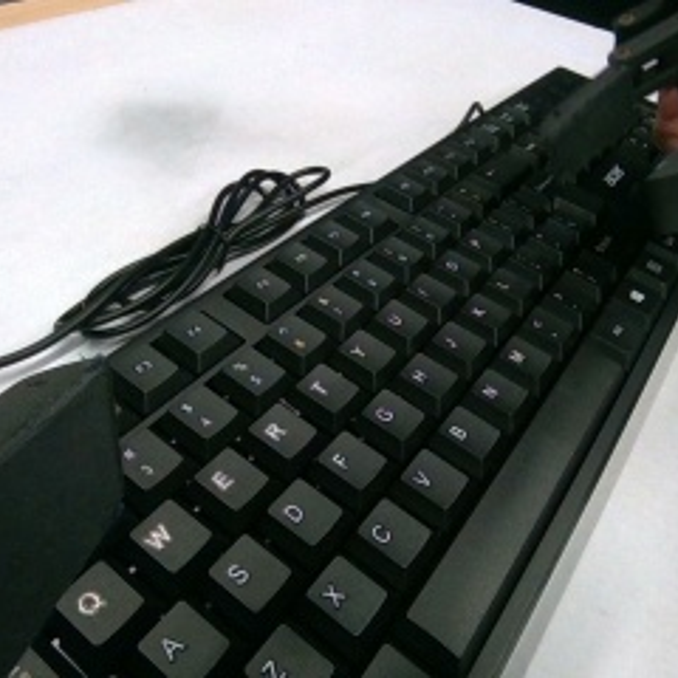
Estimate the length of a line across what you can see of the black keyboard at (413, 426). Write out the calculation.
Actual size ≈ 12.9 cm
Edges: (176, 311), (580, 507)
Size in pixels = √((580 - 176)² + (507 - 311)²) = 449 px
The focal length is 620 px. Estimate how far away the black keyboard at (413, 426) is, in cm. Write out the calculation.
Depth = focal length × actual size / size in pixels = 620 × 12.9 / 449 = 17.8 cm
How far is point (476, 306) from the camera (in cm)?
20.6
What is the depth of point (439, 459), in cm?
16.1
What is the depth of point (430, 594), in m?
0.136
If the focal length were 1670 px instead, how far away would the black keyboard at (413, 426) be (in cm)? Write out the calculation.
Depth = focal length × actual size / size in pixels = 1670 × 12.9 / 449 = 48.0 cm
